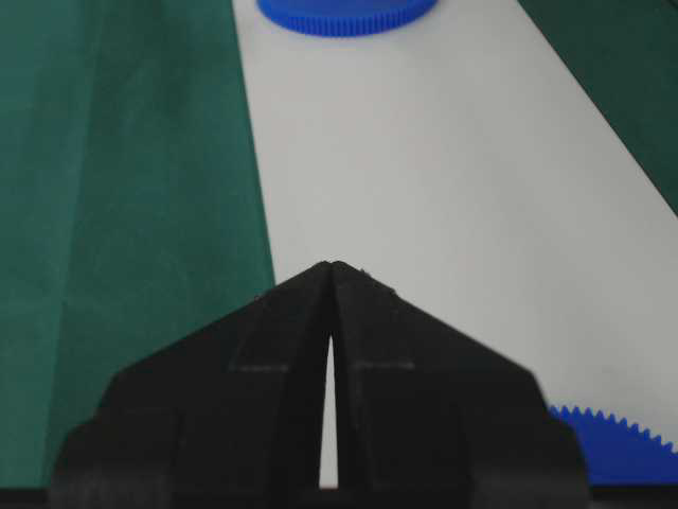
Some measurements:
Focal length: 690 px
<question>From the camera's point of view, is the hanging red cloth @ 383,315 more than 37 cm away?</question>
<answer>I can't find the hanging red cloth in this picture.</answer>
